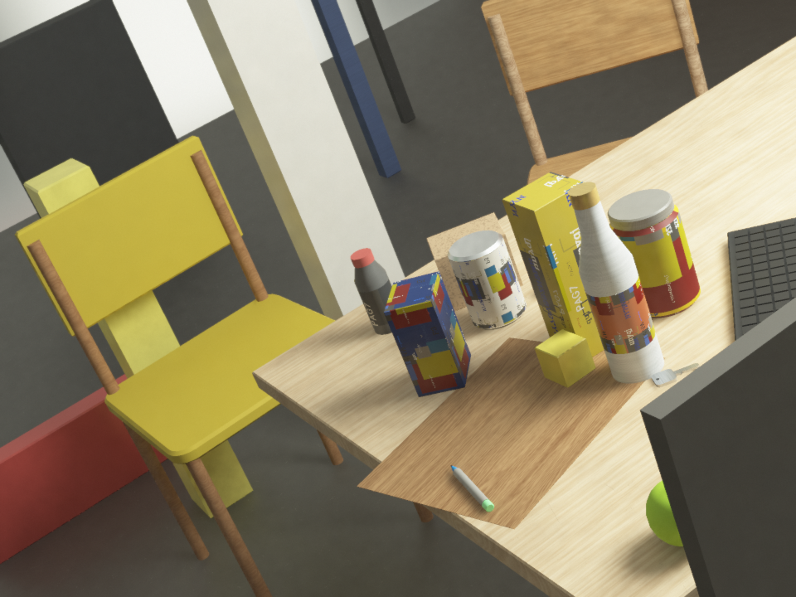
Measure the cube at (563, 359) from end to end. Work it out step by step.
Real span: about 6.3 cm
Edge pixels: (543, 373), (587, 343)
Span in pixels = sqrt((587 - 543)^2 + (373 - 343)^2) = 53 px
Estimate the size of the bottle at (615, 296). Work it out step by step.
Real span: about 23.7 cm
Edge pixels: (580, 183), (642, 381)
Span in pixels = sqrt((642 - 580)^2 + (381 - 183)^2) = 207 px
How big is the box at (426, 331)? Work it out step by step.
Real span: about 14.2 cm
Edge pixels: (406, 280), (449, 390)
Span in pixels = sqrt((449 - 406)^2 + (390 - 280)^2) = 118 px
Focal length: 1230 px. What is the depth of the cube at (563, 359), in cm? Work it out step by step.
Depth = focal length * real span / span in pixels = 1230 * 6.3 / 53 = 146.2 cm
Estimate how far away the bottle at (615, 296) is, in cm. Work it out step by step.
Depth = focal length * real span / span in pixels = 1230 * 23.7 / 207 = 140.8 cm
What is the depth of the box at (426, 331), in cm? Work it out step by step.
Depth = focal length * real span / span in pixels = 1230 * 14.2 / 118 = 148.0 cm
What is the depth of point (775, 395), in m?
0.827
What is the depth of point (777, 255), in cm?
146.4
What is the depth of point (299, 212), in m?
2.618
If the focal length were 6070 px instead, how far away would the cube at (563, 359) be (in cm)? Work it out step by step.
Depth = focal length * real span / span in pixels = 6070 * 6.3 / 53 = 721.5 cm
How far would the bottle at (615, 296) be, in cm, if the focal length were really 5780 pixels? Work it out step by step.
Depth = focal length * real span / span in pixels = 5780 * 23.7 / 207 = 661.8 cm
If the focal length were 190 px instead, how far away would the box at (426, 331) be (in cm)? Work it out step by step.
Depth = focal length * real span / span in pixels = 190 * 14.2 / 118 = 22.9 cm
